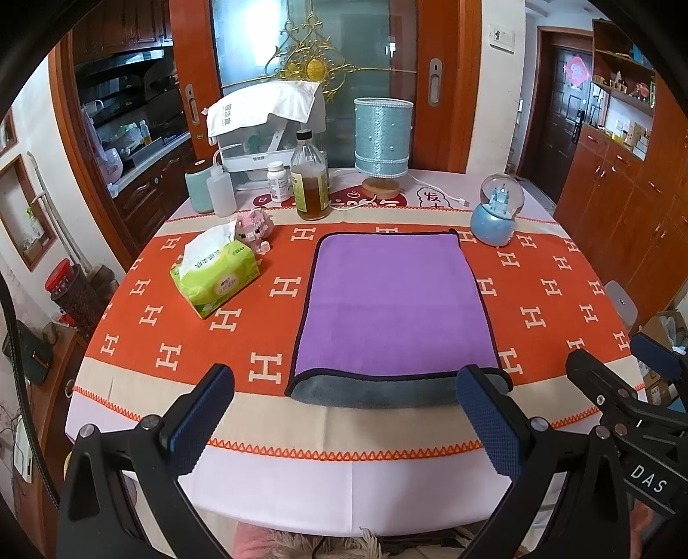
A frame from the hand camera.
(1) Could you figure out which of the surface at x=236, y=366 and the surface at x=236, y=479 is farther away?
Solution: the surface at x=236, y=366
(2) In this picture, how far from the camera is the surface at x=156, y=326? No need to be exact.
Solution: 39 centimeters
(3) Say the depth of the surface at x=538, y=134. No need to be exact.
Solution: 211 centimeters
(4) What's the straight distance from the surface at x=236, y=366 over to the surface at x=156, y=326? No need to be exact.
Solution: 19 centimeters
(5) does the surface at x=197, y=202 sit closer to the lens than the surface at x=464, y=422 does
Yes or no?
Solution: no
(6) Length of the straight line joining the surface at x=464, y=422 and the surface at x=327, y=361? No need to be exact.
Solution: 20 centimeters
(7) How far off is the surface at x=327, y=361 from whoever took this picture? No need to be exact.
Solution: 34 centimeters
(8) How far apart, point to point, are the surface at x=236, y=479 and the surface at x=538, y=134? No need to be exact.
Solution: 376 centimeters
